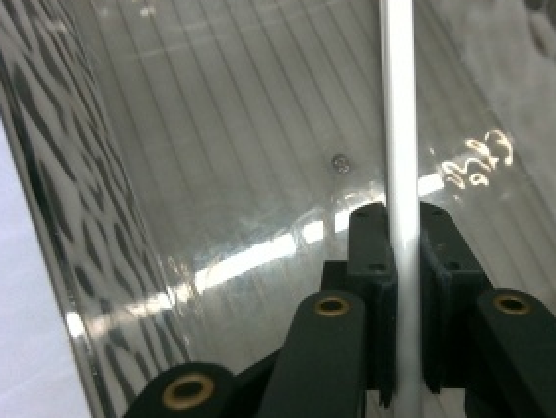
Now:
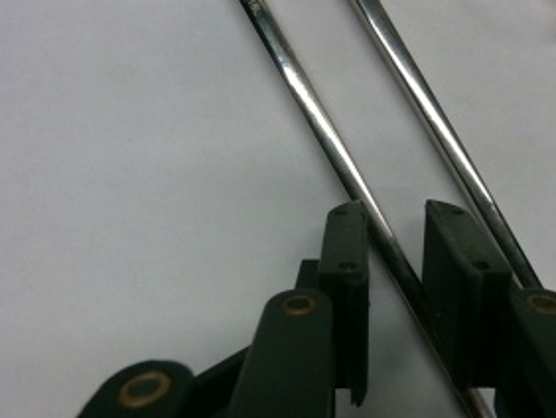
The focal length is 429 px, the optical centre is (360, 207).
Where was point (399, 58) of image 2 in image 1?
out of view
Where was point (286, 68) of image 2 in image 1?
out of view
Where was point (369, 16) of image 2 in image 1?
out of view
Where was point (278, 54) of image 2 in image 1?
out of view
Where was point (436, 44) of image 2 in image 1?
out of view
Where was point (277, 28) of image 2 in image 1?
out of view
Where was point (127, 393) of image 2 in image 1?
on the gripper
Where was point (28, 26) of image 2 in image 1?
out of view
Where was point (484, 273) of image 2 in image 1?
on the gripper
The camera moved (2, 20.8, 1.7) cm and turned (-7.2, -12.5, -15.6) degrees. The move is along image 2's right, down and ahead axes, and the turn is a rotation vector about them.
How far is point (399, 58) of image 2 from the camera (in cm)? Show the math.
Match in image 1: out of view, so can't triangulate
Depth by eye ≈ 11.7 cm
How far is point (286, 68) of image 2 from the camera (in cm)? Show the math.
Match in image 1: out of view, so can't triangulate
Depth by eye ≈ 11.6 cm
